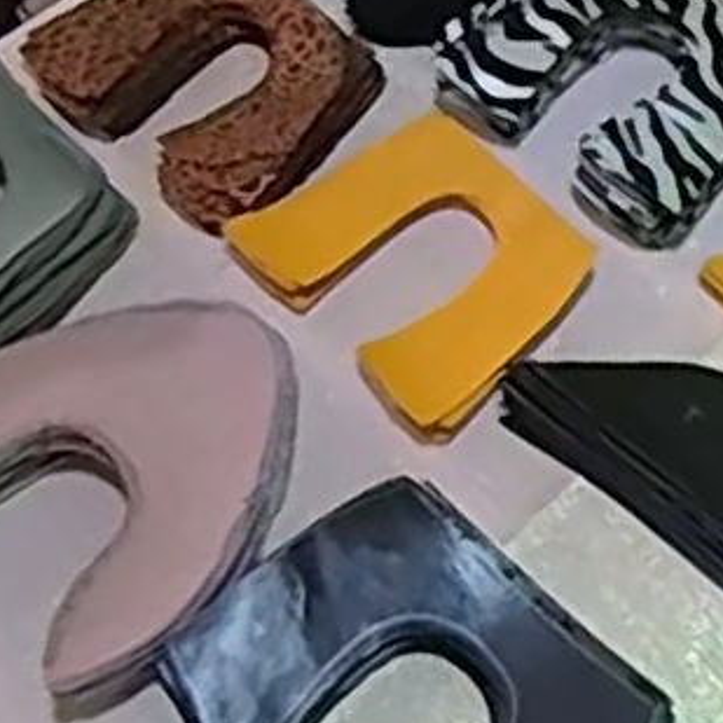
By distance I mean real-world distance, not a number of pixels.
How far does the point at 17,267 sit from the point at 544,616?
305 millimetres

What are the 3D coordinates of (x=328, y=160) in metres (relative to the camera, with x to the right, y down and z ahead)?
(-0.017, -0.108, 0.806)

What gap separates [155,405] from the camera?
68.2 cm

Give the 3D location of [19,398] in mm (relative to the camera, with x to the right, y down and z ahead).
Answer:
(-155, 17, 703)

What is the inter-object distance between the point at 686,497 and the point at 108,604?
0.245m

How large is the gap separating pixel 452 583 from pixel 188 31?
364 millimetres

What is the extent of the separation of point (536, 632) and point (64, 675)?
0.630ft

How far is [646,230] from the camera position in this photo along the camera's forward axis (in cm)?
72.3

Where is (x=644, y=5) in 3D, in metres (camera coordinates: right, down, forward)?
(0.147, -0.185, 0.769)

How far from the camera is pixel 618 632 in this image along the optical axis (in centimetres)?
64.4

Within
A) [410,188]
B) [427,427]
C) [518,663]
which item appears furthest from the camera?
[410,188]

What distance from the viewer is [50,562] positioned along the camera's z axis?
72.9 cm

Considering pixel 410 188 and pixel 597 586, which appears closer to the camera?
pixel 597 586

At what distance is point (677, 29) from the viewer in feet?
2.523

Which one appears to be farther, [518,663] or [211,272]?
[211,272]

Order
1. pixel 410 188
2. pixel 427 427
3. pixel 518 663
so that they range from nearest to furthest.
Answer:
pixel 518 663 < pixel 427 427 < pixel 410 188

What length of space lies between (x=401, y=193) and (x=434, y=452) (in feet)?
0.465

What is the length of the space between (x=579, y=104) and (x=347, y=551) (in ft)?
0.989

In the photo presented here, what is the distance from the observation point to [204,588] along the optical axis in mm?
637

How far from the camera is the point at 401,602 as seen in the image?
24.98 inches

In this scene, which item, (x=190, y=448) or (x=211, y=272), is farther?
(x=211, y=272)

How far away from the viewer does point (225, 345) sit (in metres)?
0.686

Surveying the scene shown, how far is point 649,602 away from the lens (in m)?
0.646
